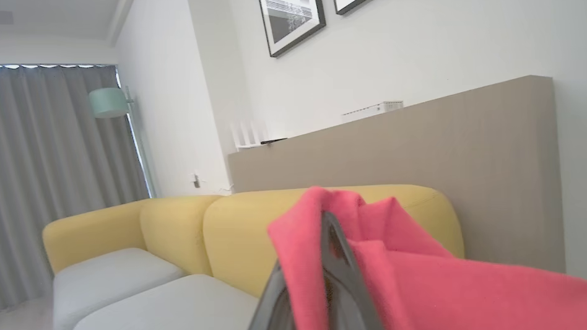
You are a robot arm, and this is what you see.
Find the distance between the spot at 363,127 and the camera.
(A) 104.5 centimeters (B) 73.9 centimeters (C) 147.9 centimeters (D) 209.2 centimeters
(A)
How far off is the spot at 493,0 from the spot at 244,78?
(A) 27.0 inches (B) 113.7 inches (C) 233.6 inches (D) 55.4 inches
(D)
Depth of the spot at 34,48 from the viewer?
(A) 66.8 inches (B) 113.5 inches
(B)
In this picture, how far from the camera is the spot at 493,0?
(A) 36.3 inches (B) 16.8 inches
(A)
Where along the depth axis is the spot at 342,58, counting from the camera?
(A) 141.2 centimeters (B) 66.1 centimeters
(A)
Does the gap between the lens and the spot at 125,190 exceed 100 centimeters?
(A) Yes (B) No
(A)
